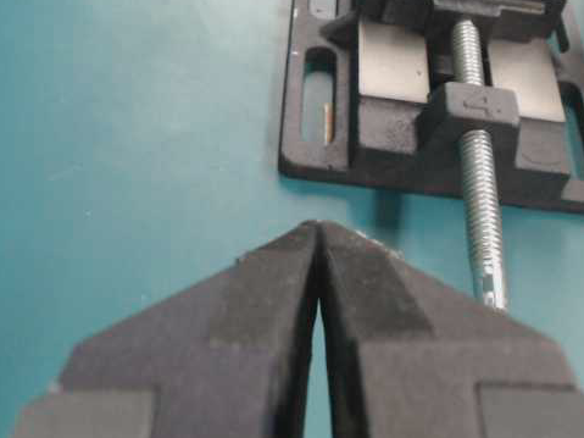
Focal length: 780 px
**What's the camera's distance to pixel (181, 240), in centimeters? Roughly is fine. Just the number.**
33

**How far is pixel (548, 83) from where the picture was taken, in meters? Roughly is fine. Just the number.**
0.38

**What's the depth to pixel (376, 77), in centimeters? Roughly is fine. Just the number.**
37

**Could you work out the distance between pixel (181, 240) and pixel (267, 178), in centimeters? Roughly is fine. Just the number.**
5

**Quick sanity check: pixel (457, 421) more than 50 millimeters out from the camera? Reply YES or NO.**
YES

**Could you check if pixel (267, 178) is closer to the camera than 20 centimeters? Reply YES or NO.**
NO

